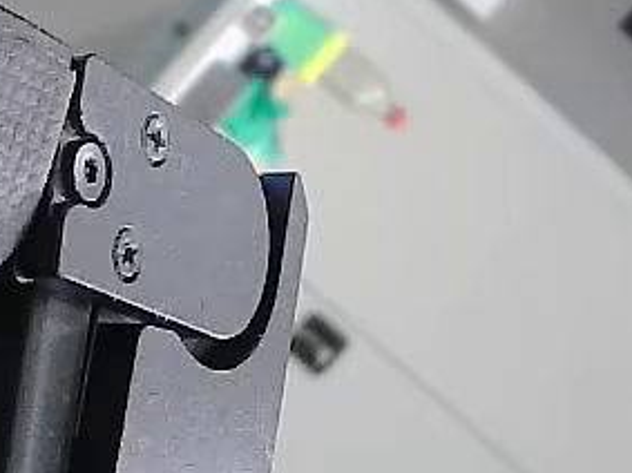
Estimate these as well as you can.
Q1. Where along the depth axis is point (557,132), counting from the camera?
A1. I'd say 1.86 metres.

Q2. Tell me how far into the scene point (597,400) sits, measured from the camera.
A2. Approximately 1.88 metres.

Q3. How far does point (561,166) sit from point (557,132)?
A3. I'd say 0.04 metres.

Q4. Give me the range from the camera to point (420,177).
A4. Depth: 1.83 metres.

